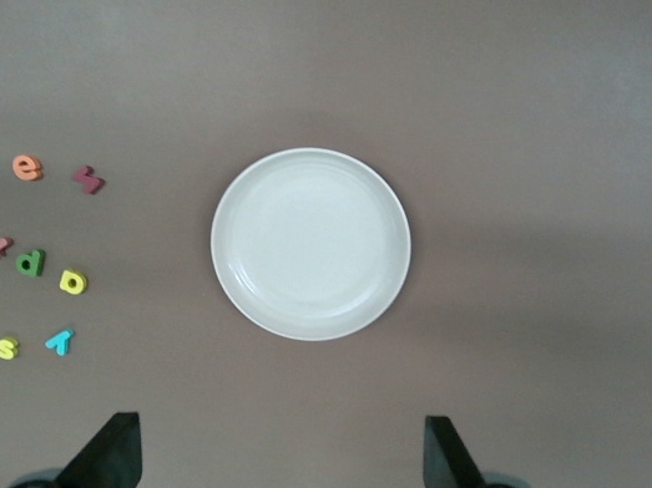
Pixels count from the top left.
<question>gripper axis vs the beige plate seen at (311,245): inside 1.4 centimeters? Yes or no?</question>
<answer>no</answer>
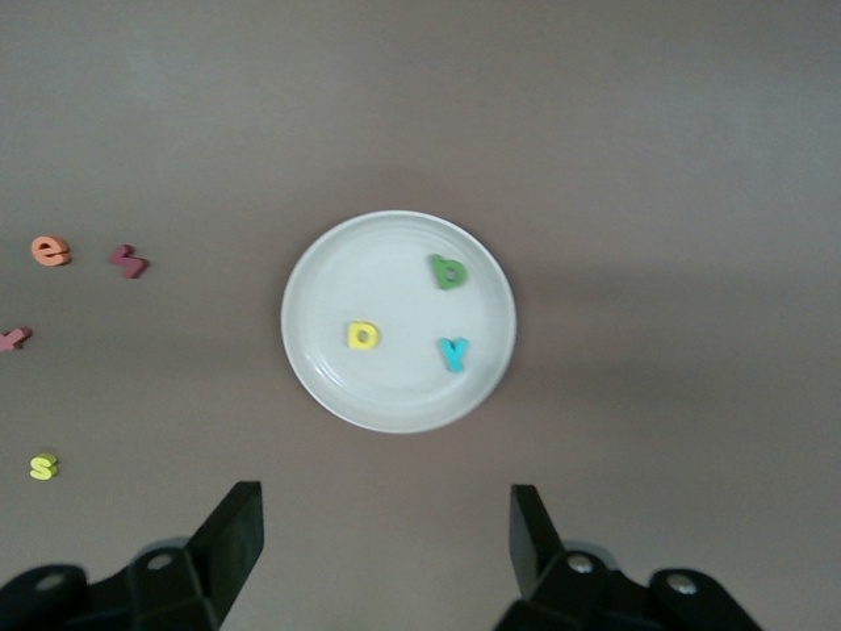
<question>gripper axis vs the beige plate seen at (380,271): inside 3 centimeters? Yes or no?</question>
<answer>no</answer>
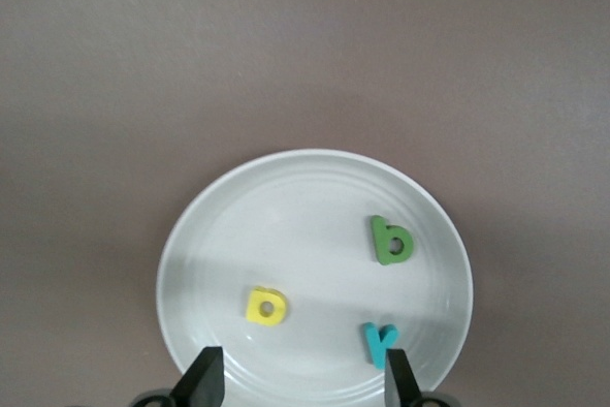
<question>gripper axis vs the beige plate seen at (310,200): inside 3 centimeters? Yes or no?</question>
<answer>no</answer>
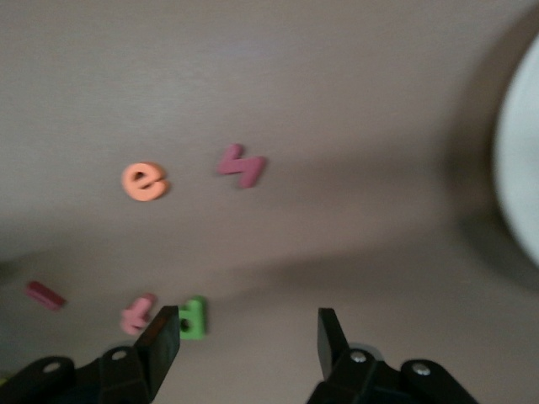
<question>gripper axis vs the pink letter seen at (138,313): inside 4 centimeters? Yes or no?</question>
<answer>no</answer>
